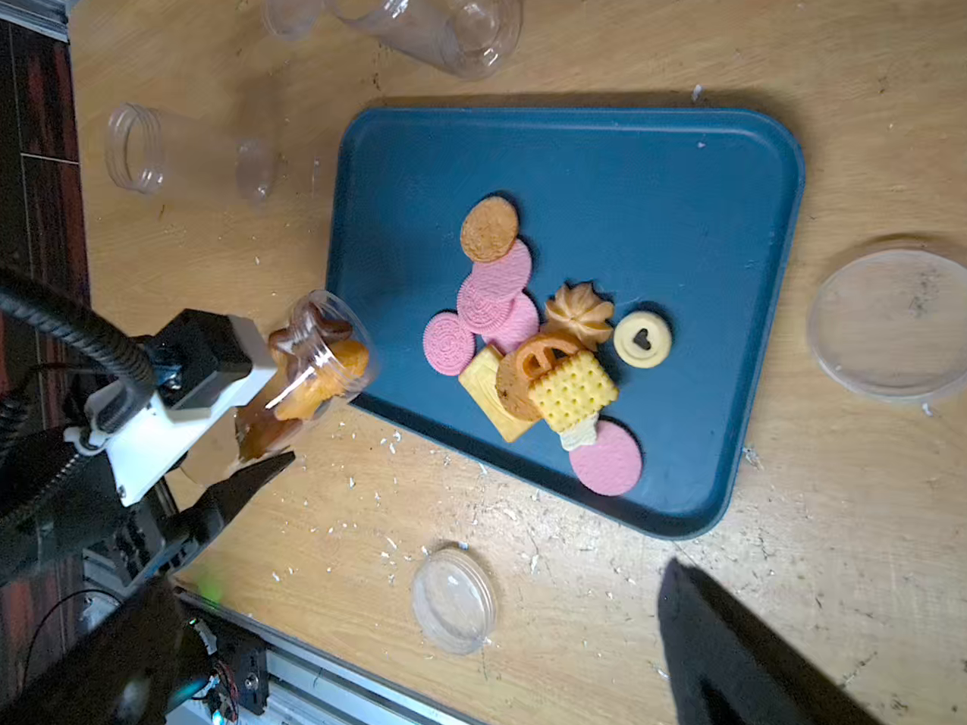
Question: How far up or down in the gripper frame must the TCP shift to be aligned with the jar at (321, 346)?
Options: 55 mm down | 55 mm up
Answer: 55 mm down

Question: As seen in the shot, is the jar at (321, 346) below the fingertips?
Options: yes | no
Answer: no

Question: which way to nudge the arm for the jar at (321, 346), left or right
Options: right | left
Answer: left

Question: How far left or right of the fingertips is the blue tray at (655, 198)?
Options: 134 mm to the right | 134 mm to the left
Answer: 134 mm to the right

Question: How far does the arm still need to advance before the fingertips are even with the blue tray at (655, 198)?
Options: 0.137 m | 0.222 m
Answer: 0.222 m

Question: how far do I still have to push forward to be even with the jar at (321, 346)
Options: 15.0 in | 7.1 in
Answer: 7.1 in

